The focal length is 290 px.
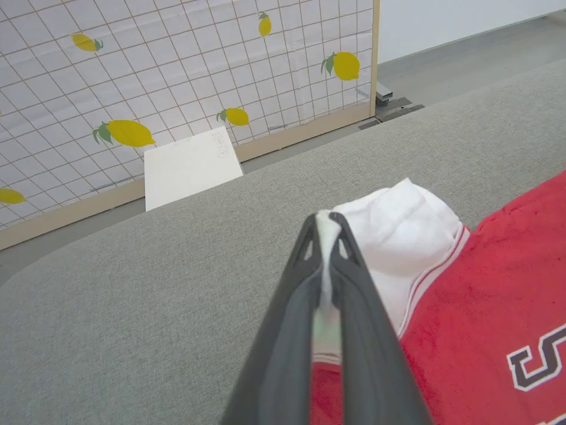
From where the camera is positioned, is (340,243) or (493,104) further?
(493,104)

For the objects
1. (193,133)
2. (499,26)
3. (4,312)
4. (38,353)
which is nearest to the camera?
(38,353)

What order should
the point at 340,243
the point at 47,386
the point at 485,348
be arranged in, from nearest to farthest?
1. the point at 340,243
2. the point at 485,348
3. the point at 47,386

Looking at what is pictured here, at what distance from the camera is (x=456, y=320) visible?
193 mm

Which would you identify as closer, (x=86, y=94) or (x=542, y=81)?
(x=542, y=81)

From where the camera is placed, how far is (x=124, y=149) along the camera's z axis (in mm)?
767

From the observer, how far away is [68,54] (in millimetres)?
585

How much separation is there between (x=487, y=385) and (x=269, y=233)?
0.20 metres

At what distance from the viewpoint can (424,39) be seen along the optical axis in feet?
3.27

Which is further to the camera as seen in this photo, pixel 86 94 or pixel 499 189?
pixel 86 94

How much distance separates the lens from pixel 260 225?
28.9 centimetres

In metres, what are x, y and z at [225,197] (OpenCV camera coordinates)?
(-0.064, -0.018, 0.330)

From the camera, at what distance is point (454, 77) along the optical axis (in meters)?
1.00

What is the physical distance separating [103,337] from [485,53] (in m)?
1.47

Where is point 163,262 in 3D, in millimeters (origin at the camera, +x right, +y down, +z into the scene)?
(-112, 47, 287)

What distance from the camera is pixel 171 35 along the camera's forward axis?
616 millimetres

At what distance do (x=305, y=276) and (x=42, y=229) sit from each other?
3.409 feet

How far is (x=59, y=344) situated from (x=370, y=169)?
33.1 cm

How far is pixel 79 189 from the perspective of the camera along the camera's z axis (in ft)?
2.65

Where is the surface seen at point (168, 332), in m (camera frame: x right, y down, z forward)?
(-0.090, 0.095, 0.240)

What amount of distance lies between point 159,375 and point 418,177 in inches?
11.22

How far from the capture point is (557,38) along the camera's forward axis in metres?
1.03

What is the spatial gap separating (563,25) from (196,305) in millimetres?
1814
